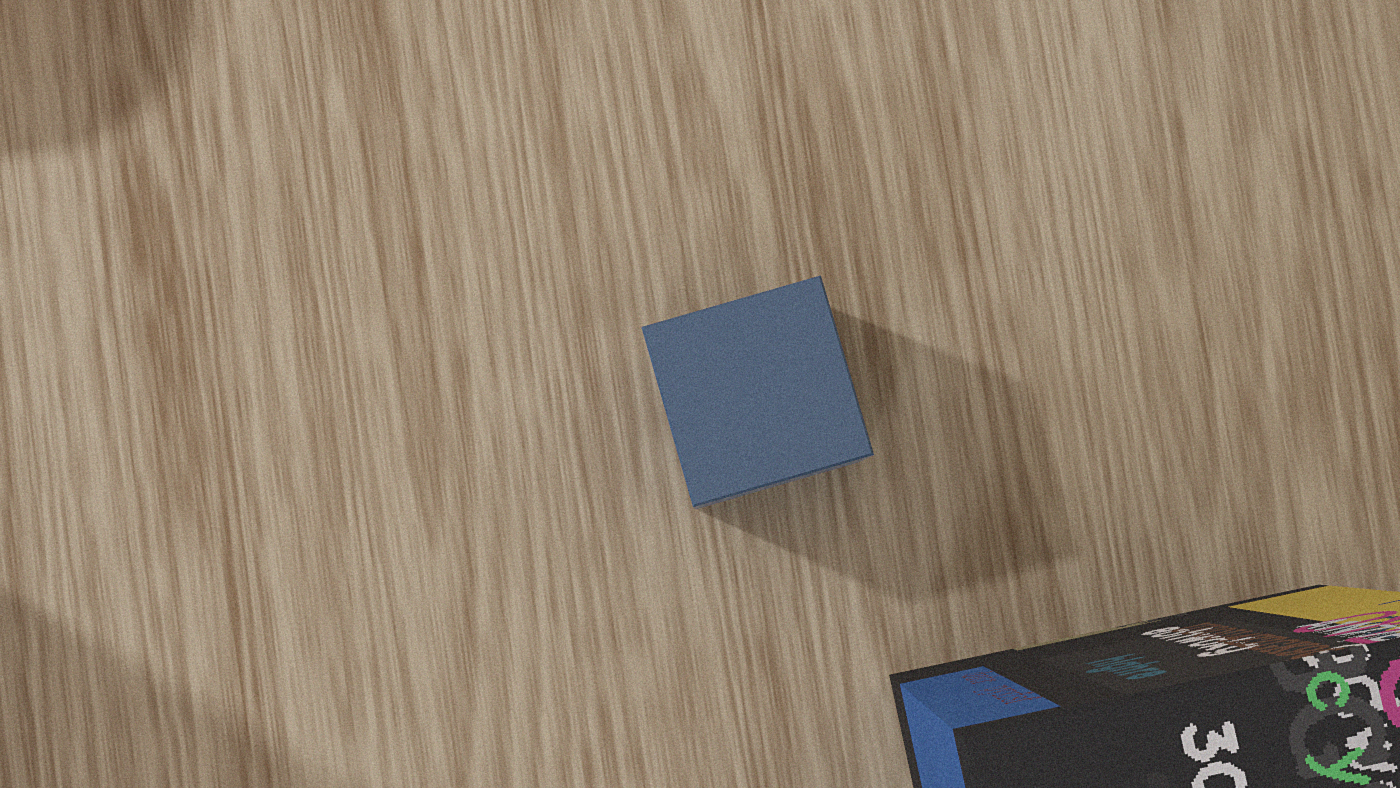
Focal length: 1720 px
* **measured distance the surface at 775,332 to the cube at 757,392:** 9 millimeters.
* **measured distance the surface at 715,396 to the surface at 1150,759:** 81 millimeters.
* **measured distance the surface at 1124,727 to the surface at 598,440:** 104 millimeters.
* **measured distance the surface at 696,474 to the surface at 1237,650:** 76 millimeters.
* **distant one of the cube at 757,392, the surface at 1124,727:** The cube at 757,392.
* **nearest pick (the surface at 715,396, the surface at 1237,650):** The surface at 1237,650.
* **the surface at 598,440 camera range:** 267 millimeters.
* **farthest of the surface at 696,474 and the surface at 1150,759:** The surface at 696,474.
